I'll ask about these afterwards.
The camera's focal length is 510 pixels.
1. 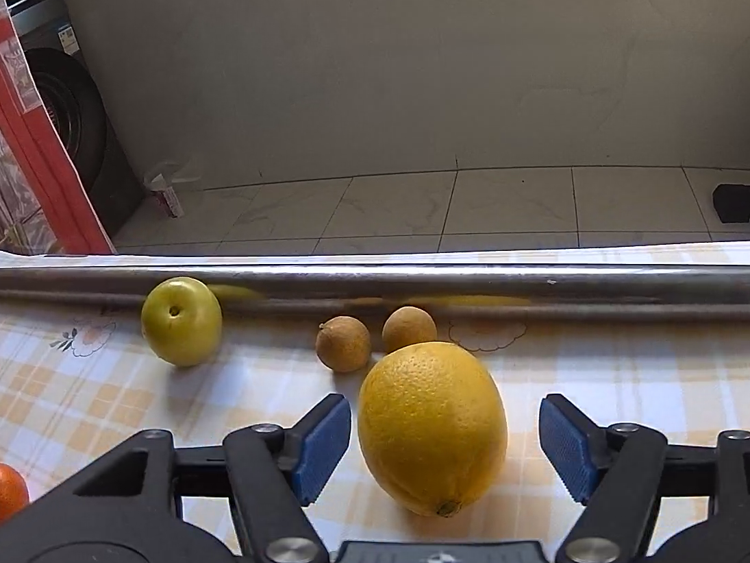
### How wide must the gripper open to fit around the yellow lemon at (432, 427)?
roughly 5.2 cm

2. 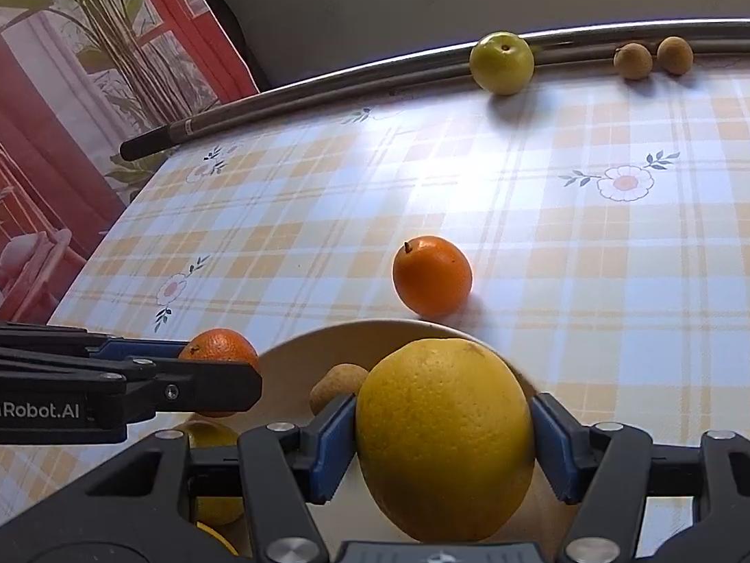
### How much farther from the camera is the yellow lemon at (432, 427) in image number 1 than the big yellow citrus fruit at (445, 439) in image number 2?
4.9 cm

